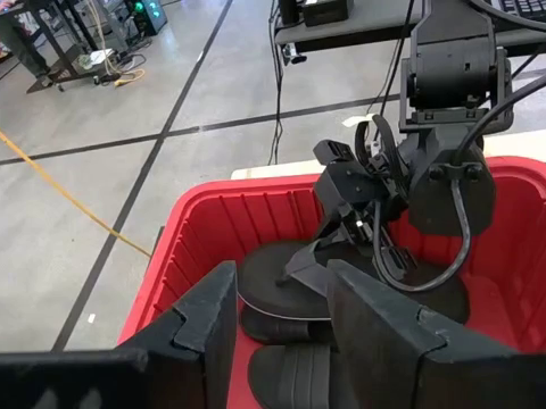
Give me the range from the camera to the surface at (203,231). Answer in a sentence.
The camera is separated from the surface at (203,231) by 50.2 centimeters.
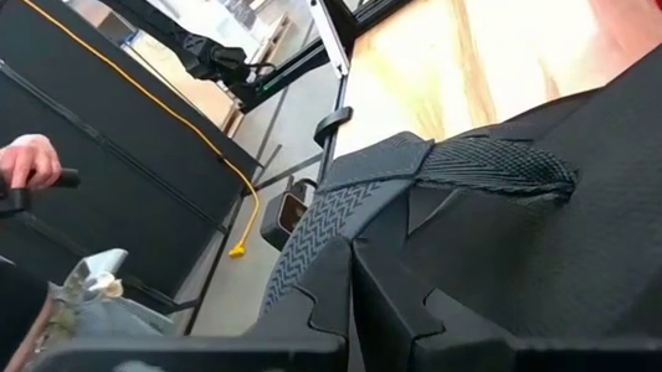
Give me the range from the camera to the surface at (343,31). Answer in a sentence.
The camera is separated from the surface at (343,31) by 65.8 centimeters.
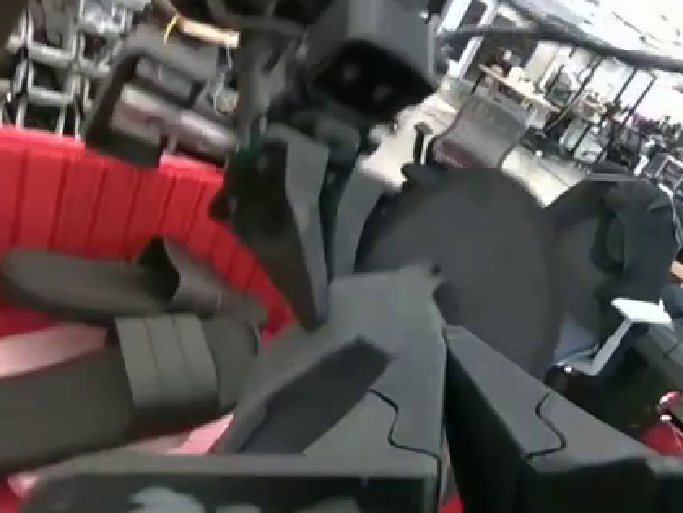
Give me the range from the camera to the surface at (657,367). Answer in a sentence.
The camera is separated from the surface at (657,367) by 218.0 centimeters.
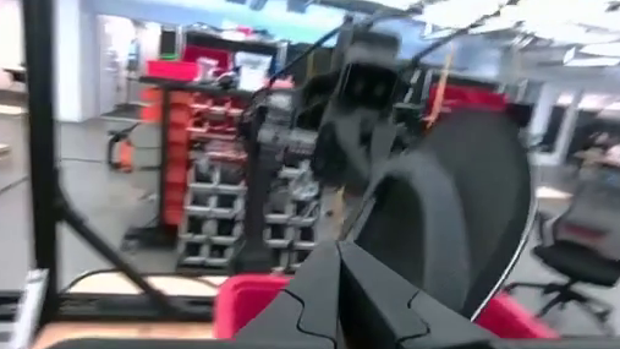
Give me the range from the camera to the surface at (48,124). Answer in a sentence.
The camera is separated from the surface at (48,124) by 60.7 centimeters.
